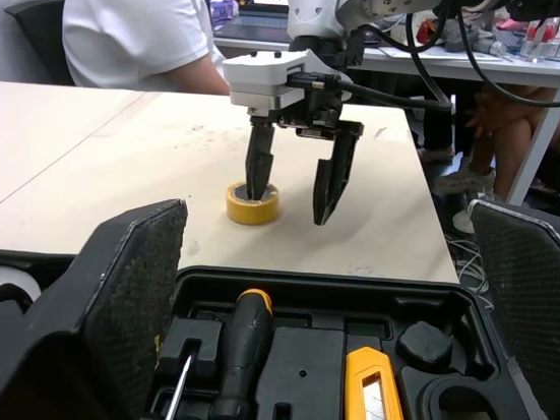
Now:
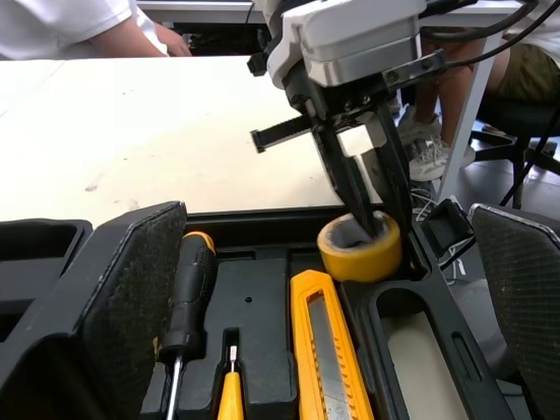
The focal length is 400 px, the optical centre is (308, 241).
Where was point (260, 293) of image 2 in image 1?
[315, 367]
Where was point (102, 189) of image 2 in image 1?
hidden
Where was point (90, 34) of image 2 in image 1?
[169, 67]
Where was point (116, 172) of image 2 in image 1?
hidden
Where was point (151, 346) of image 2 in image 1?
on the gripper
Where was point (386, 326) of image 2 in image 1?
out of view
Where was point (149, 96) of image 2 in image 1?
[218, 134]
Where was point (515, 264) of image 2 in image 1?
on the gripper
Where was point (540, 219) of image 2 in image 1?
on the gripper
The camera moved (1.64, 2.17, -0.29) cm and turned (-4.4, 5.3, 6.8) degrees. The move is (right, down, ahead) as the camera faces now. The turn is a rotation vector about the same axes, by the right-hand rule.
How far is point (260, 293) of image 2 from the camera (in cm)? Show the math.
Match in image 1: (315, 367)
Lens distortion: small
Without the rotation = (315, 367) rotated by (4.4, -5.3, -6.8) degrees = (291, 335)
Disparity in y = 335 − 293 = 42 px
Pixels from centre = 335 − 241 = 94 px
Depth = (focal length × move down − pixels from centre × move ahead) ÷ disparity = (400 × 2.17 − 94 × (-0.29)) ÷ 42 = (868 − (-27.26)) ÷ 42 = 895.26 ÷ 42 = 21.3 cm
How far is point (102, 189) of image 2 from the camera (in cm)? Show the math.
Match in image 1: hidden, so can't triangulate
Depth by eye ≈ 32.9 cm
